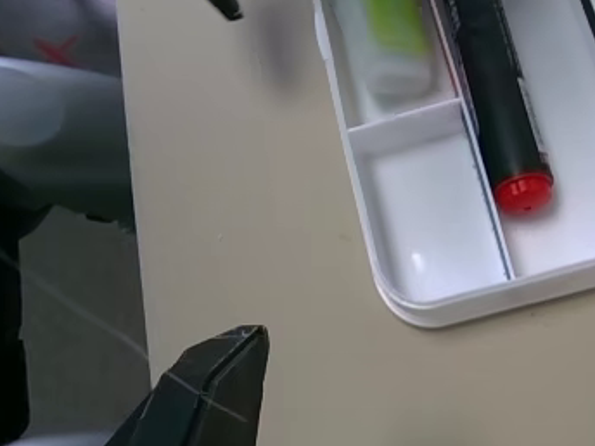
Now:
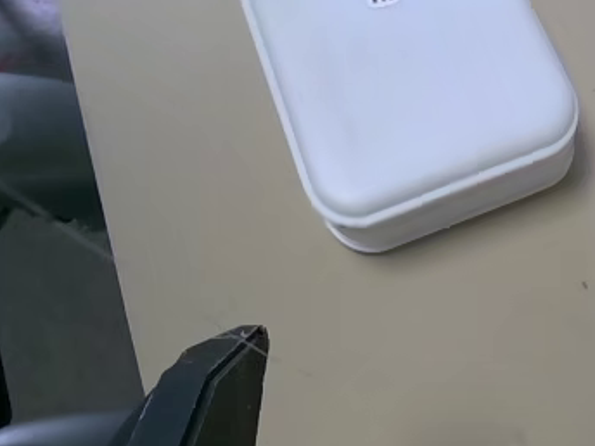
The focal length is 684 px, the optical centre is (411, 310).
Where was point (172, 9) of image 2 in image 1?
[243, 28]
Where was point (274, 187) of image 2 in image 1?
[333, 238]
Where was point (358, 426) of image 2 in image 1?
out of view
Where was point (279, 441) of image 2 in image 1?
out of view
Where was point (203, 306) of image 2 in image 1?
hidden
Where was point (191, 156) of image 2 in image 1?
[246, 192]
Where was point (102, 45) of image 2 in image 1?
[165, 60]
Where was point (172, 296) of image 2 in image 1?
hidden
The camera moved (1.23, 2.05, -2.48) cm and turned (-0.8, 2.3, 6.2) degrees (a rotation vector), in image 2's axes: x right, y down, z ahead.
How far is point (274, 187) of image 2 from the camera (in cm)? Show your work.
Same point in image 1: (333, 238)
Lens distortion: small
Without the rotation = (333, 238) rotated by (0.8, -2.3, -6.2) degrees = (297, 238)
Shift in y = 238 - 187 = 51 px
Pixels from centre = 238 - 310 = -72 px
Depth = (focal length * move down - pixels from centre * move ahead) / shift = (684 * 2.05 - (-72) * (-2.48)) / 51 = (1402.2 - 178.56) / 51 = 1223.64 / 51 = 24.0 cm
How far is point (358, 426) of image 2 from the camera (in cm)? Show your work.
Same point in image 1: out of view, so can't triangulate
Estimated depth ≈ 21.1 cm
